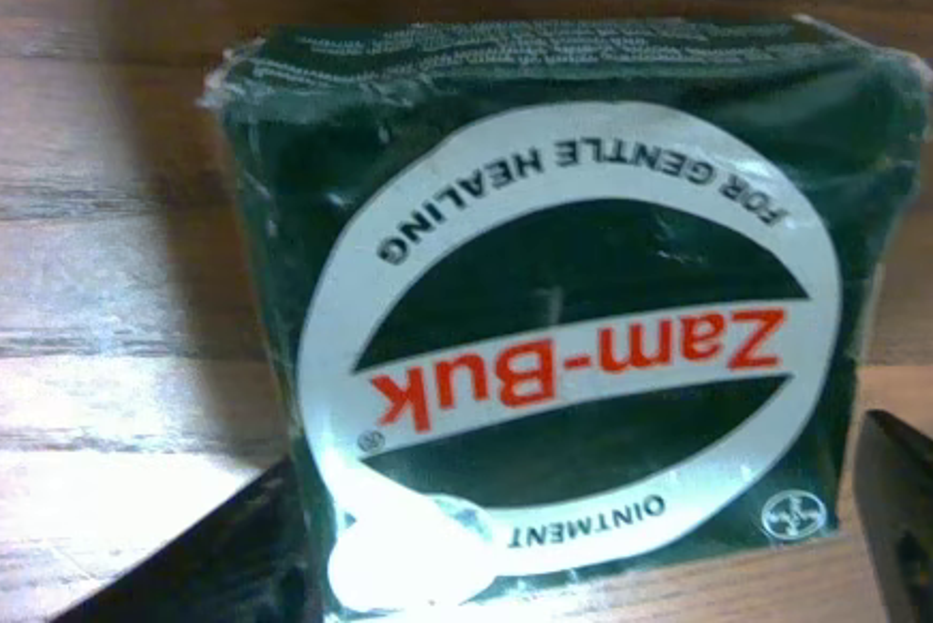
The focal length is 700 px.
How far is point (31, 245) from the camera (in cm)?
7.8
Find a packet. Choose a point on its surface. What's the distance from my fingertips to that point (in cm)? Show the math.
Where the fingertips would meet: pixel (570, 489), depth ≈ 9.5 cm
Packet: pixel (570, 206), depth ≈ 6.6 cm
Ahead = object depth − fingertip depth = 6.6 − 9.5 = -2.9 cm
Right of the fingertips ≈ 0.0 cm
Down from the fingertips ≈ -3.7 cm
Total distance = √(ahead² + right² + down²) = √((-2.9)² + 0.0² + (-3.7)²) = 4.7 cm
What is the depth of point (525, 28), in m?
0.076
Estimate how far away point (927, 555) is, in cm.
7.5
